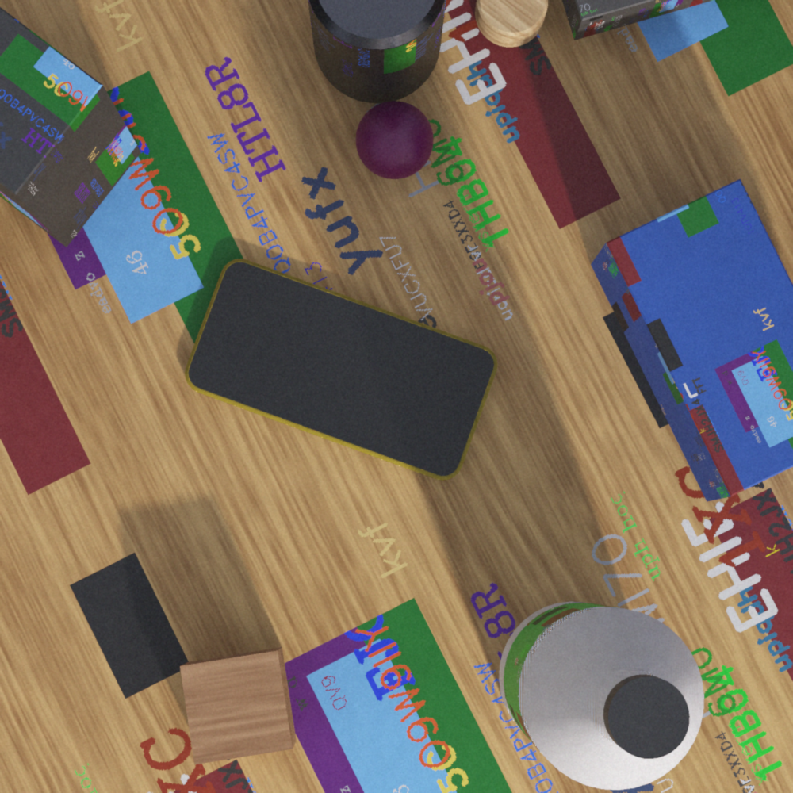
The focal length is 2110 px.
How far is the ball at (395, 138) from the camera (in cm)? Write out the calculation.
Actual size: about 3.9 cm
Endpoints: (367, 167), (421, 113)
Apparent size = sqrt((421 - 367)^2 + (167 - 113)^2) = 76 px
Distance = focal length * actual size / apparent size = 2110 * 3.9 / 76 = 108.3 cm
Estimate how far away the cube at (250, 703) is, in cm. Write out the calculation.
Actual size: about 5.0 cm
Endpoints: (187, 713), (289, 697)
Apparent size = sqrt((289 - 187)^2 + (713 - 697)^2) = 103 px
Distance = focal length * actual size / apparent size = 2110 * 5.0 / 103 = 102.4 cm
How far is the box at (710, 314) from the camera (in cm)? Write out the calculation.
Actual size: about 13.5 cm
Endpoints: (662, 215), (787, 469)
Apparent size = sqrt((787 - 662)^2 + (469 - 215)^2) = 283 px
Distance = focal length * actual size / apparent size = 2110 * 13.5 / 283 = 100.7 cm
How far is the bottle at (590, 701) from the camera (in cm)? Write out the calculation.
Actual size: about 7.5 cm
Endpoints: (540, 752), (666, 625)
Apparent size = sqrt((666 - 540)^2 + (752 - 625)^2) = 179 px
Distance = focal length * actual size / apparent size = 2110 * 7.5 / 179 = 88.4 cm
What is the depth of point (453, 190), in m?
1.09
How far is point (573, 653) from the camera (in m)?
0.87
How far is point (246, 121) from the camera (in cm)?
109.7
